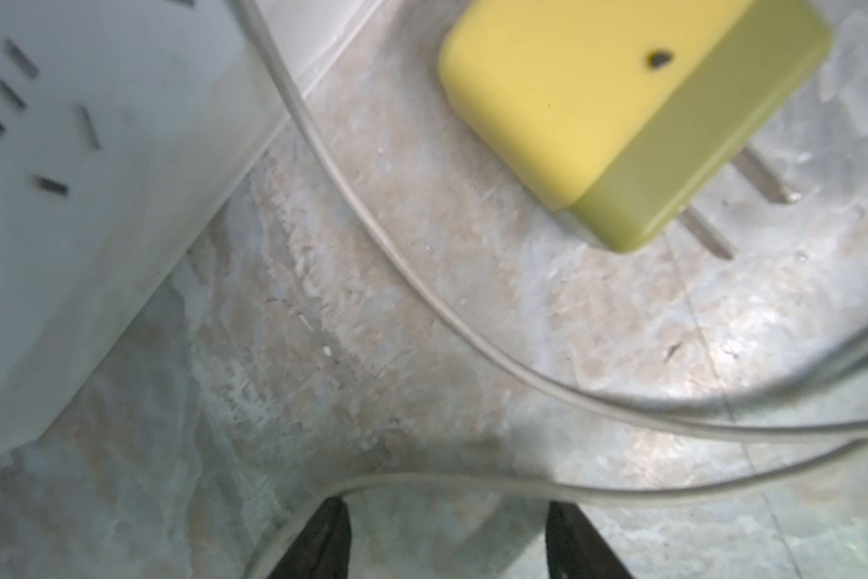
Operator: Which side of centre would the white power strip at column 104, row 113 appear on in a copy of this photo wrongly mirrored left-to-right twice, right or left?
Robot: Left
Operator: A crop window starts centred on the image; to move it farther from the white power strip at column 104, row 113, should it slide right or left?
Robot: Right
